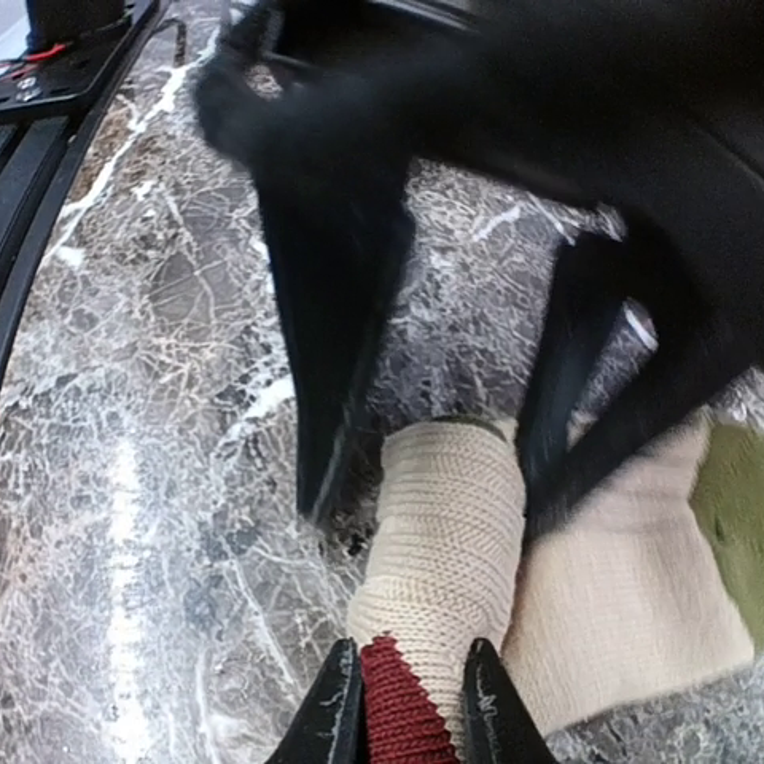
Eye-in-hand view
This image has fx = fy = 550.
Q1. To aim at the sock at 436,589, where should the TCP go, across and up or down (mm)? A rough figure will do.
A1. right 4 mm / up 22 mm

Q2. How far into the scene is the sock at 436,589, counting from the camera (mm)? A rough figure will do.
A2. around 83 mm

